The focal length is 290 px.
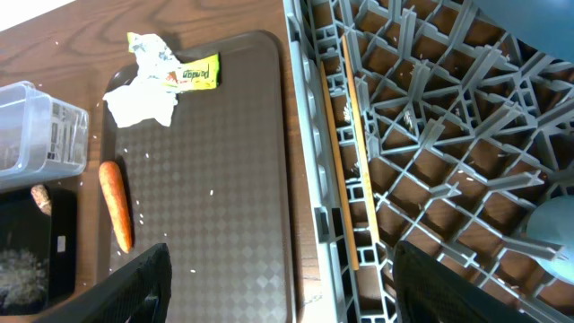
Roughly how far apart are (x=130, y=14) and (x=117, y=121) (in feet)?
0.64

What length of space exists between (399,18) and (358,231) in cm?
24.6

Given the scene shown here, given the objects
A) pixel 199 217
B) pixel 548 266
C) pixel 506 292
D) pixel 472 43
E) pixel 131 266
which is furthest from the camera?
pixel 199 217

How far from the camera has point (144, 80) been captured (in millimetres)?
437

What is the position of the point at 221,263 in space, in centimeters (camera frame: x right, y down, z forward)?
(-8.0, 13.1, 36.8)

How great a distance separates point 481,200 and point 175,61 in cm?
42.6

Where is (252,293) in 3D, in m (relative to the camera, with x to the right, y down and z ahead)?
(-0.038, 0.161, 0.349)

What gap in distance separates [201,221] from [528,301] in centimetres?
35.4

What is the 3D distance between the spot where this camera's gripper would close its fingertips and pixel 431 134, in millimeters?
205

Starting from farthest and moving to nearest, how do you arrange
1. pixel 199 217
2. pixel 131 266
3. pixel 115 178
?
pixel 115 178
pixel 199 217
pixel 131 266

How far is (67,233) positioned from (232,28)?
1.318 ft

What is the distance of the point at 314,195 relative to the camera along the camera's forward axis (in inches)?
9.74

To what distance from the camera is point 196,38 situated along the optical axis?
1.457 ft

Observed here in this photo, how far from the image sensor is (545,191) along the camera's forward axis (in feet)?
0.88

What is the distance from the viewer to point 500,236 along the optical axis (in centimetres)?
27.1

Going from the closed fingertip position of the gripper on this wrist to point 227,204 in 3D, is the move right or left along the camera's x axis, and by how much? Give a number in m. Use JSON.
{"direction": "left", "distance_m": 0.074}

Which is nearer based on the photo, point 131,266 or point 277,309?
point 131,266

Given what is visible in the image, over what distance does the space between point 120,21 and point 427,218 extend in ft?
1.86

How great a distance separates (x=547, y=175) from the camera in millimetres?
268

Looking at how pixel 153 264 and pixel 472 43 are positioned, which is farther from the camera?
pixel 472 43

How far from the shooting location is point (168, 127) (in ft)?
1.41

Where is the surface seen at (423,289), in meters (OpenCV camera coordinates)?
(0.038, 0.035, 0.078)

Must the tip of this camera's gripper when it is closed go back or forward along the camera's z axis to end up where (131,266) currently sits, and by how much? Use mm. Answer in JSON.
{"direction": "back", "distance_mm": 21}

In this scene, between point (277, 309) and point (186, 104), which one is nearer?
point (277, 309)

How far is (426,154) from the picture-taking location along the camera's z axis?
311 millimetres

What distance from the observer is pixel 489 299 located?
0.202 feet

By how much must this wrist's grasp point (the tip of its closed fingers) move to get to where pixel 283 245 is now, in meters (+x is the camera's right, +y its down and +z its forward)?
(0.000, 0.066, 0.251)
